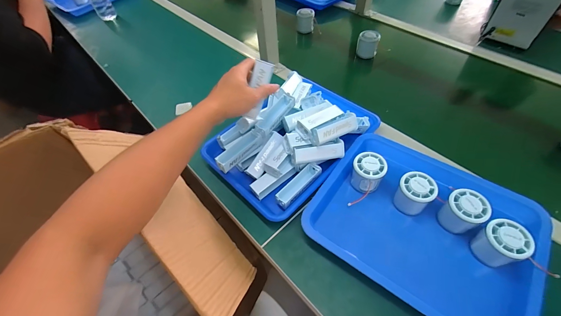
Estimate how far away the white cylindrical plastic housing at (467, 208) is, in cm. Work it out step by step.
Endpoints: (438, 211), (492, 211)
Actual span ≈ 8.9 cm
Span in pixels = 492 − 438 = 54 px
Focal length ≈ 260 px
Depth = focal length × actual span / span in pixels = 260 × 8.9 / 54 = 42.9 cm
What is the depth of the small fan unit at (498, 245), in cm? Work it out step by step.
Endpoints: (469, 243), (535, 243)
Actual span ≈ 9.8 cm
Span in pixels = 535 − 469 = 66 px
Depth = focal length × actual span / span in pixels = 260 × 9.8 / 66 = 38.6 cm
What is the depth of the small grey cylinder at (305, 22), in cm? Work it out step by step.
Endpoints: (305, 7), (305, 34)
Actual span ≈ 8.9 cm
Span in pixels = 34 − 7 = 27 px
Depth = focal length × actual span / span in pixels = 260 × 8.9 / 27 = 85.7 cm
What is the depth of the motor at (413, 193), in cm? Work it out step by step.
Endpoints: (395, 193), (438, 193)
Actual span ≈ 7.5 cm
Span in pixels = 438 − 395 = 43 px
Depth = focal length × actual span / span in pixels = 260 × 7.5 / 43 = 45.3 cm
